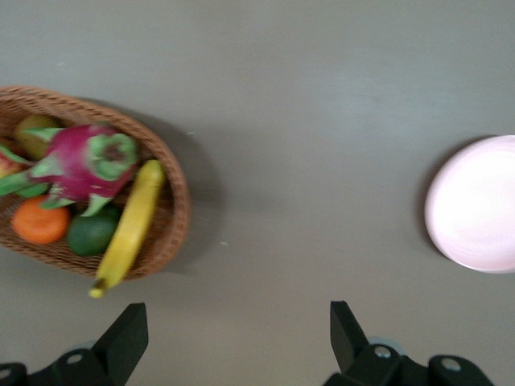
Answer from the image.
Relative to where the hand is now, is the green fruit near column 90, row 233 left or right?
left
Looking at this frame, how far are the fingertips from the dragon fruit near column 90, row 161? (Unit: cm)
28.7
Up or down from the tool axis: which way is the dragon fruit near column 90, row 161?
up
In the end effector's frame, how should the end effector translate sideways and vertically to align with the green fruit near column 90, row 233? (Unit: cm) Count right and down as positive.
(-21.8, 2.4)
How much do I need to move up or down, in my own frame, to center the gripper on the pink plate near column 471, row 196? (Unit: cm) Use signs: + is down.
-2.4
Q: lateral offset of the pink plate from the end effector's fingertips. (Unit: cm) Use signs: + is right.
31.4
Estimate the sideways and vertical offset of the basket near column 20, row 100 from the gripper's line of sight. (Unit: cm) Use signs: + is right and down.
(-29.8, -15.3)
